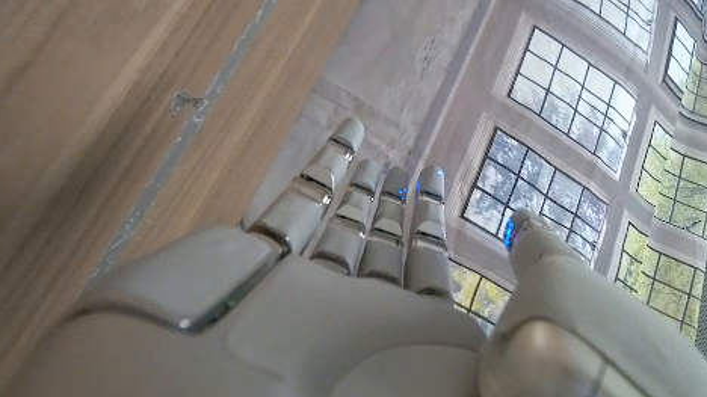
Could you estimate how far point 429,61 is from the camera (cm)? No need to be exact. 58
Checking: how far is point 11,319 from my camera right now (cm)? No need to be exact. 19
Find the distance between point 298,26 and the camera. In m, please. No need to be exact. 0.37
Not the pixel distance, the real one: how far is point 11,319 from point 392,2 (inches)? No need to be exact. 24
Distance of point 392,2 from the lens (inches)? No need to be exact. 23
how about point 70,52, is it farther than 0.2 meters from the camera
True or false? False
